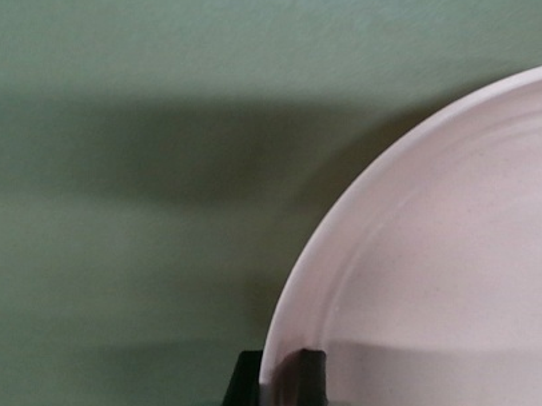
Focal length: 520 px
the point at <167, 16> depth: 13.7 centimetres.
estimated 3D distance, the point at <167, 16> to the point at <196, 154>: 3.8 centimetres.
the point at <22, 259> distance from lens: 15.9 centimetres.
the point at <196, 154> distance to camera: 14.8 centimetres.
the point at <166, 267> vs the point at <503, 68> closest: The point at <503, 68>.
